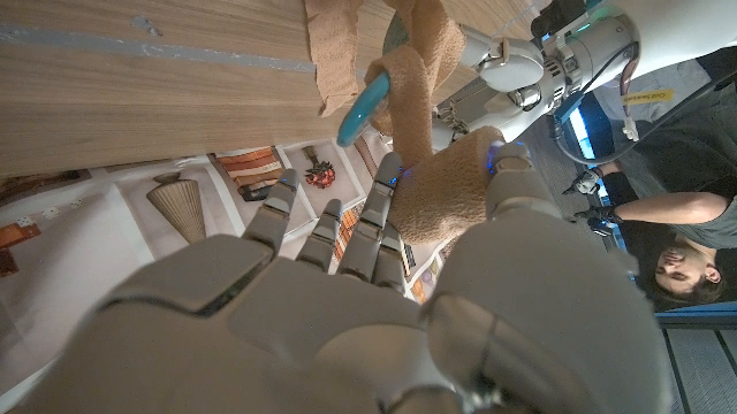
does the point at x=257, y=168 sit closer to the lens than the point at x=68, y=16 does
no
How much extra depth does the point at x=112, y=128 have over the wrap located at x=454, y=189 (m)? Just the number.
0.22
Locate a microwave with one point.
microwave not found
